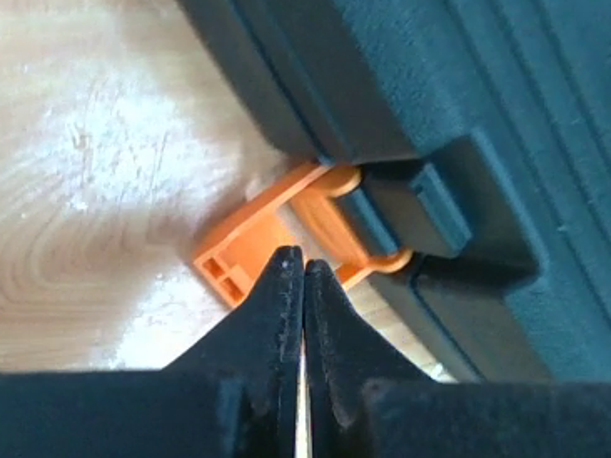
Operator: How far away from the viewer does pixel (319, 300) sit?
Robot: 4.4 inches
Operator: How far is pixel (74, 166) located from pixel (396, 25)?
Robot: 3.3 inches
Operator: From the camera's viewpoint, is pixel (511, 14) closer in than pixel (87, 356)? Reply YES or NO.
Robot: YES
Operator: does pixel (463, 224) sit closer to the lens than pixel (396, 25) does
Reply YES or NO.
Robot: NO
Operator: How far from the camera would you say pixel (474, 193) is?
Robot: 5.8 inches
